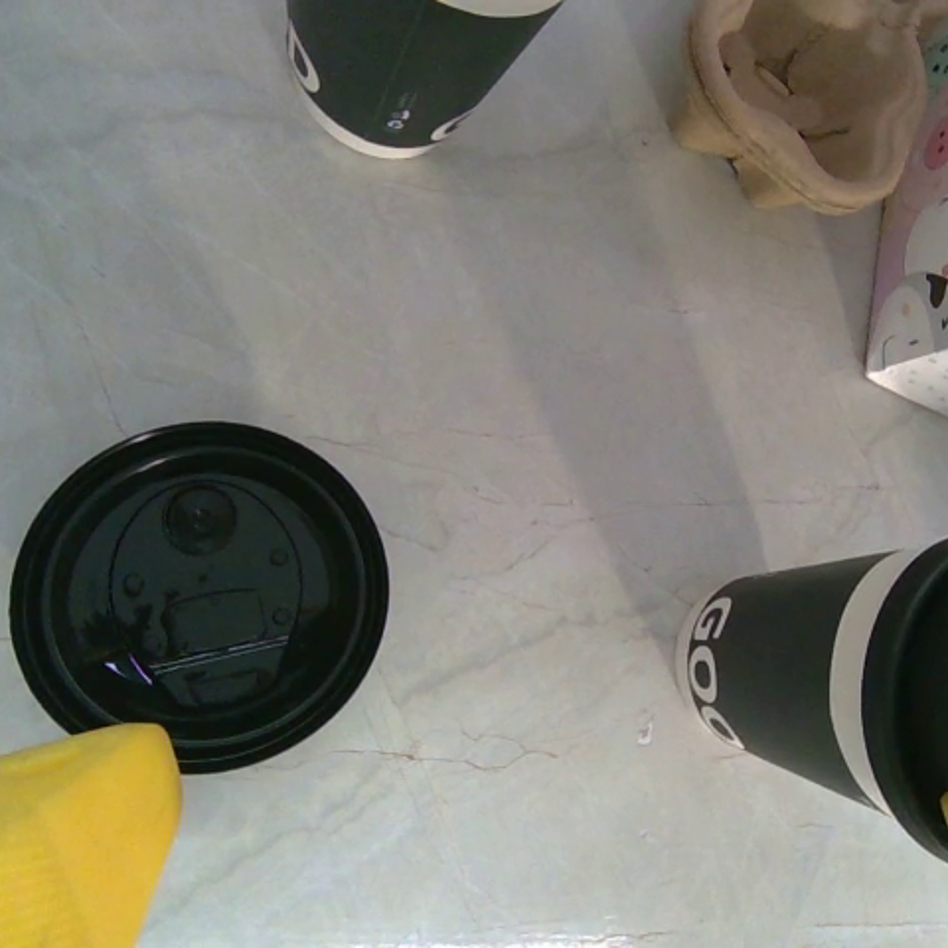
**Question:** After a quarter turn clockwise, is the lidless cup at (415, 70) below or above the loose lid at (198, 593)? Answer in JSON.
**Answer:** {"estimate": "below"}

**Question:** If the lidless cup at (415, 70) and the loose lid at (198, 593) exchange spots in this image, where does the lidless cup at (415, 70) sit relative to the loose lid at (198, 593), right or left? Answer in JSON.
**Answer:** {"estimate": "left"}

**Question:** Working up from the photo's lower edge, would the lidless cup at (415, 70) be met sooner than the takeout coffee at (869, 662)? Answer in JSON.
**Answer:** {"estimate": "no"}

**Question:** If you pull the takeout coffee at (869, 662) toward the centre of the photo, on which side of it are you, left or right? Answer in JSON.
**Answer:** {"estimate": "left"}

